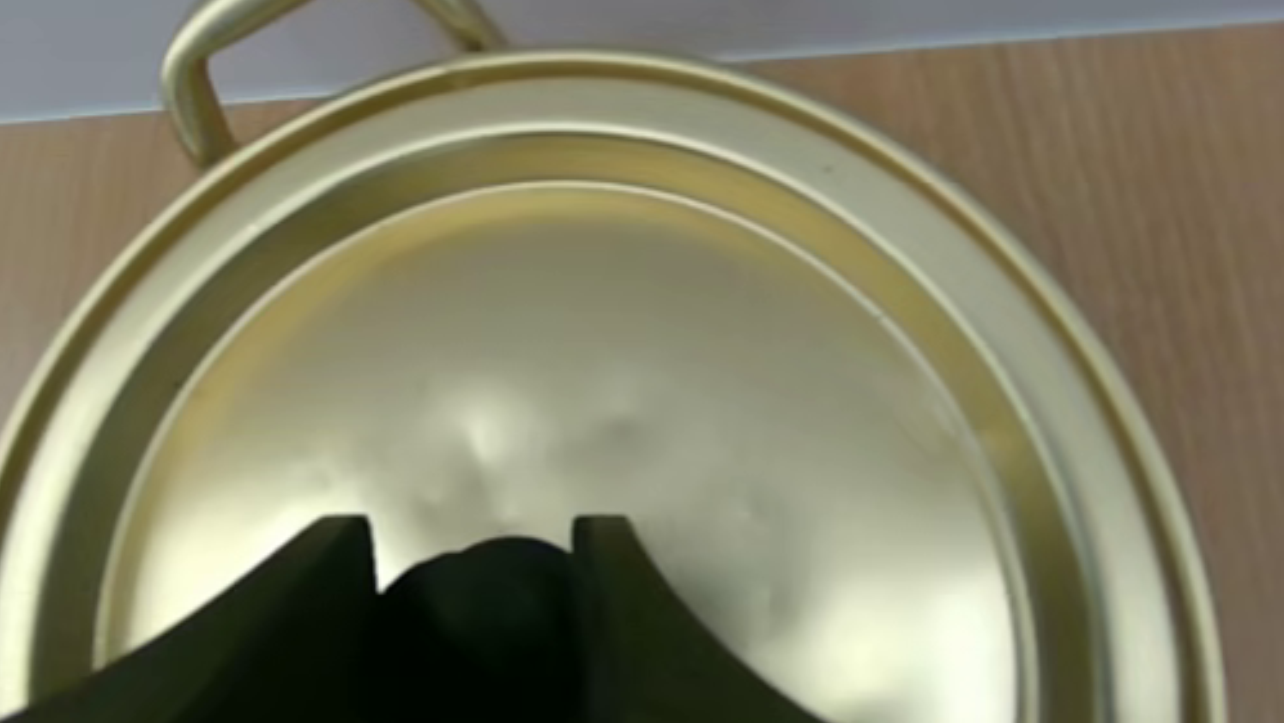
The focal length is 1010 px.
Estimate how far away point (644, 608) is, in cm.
9.2
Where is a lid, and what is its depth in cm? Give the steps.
Pixel: (811, 397)
Opposite edges: (71, 322), (1181, 502)
Size in the image = √((1181 − 71)² + (502 − 322)²) = 1124 px
Real size ≈ 15.8 cm
Depth = focal length × real size / size in the image = 1010 × 15.8 / 1124 = 14.2 cm
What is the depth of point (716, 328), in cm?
14.3
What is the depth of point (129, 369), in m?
0.151
